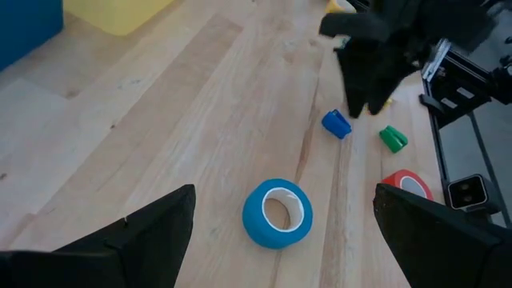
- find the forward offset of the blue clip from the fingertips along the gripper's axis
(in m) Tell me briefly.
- Something like 0.237 meters.
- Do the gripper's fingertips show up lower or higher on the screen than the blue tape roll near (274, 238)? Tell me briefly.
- In the picture, the gripper's fingertips appear higher than the blue tape roll near (274, 238).
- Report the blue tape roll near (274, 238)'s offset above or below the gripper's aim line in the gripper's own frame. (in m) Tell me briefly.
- Go 0.093 meters down.
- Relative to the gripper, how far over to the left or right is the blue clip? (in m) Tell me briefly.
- About 0.090 meters right, I think.
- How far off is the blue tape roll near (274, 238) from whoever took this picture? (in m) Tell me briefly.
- 0.219 meters or so.
